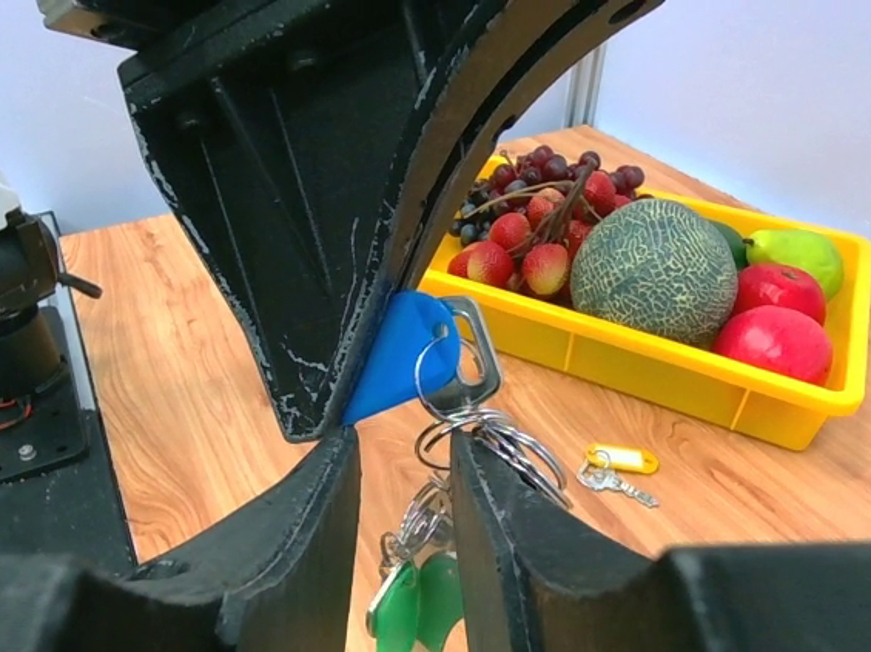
Sideways adjustment for the blue tag at <417, 316>, in centimetres? Count right as positive. 0.7
What advance is still needed to bring the fingertips level with the yellow tag at <608, 455>, in centimetres? 15.7
How close are the fingertips to the green tag at <403, 620>, distance-wise, in centimetres? 5.6
How far is the blue tag at <417, 316> from where the picture was taken, in centimetres? 13.7
